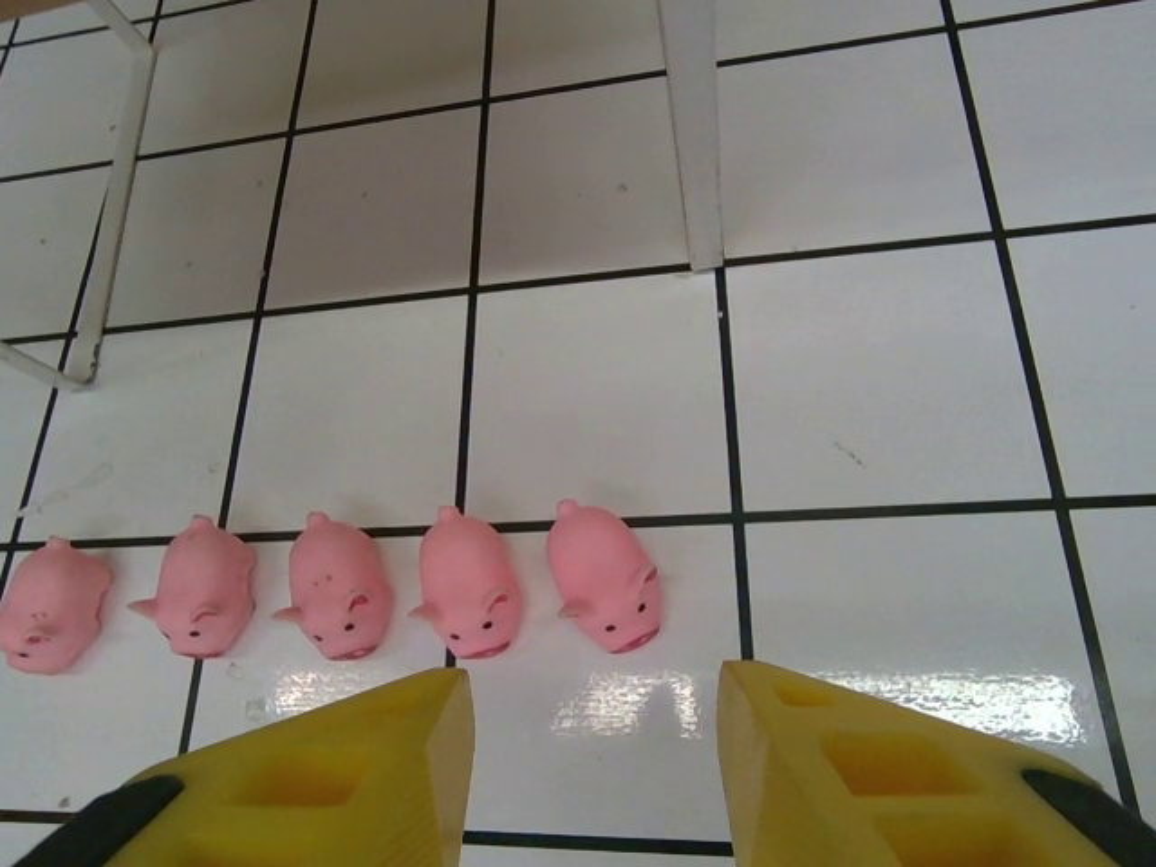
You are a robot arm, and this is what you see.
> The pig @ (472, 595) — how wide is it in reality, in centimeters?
My estimate is 3.3 cm.
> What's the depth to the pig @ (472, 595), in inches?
About 8.9 in from the camera.
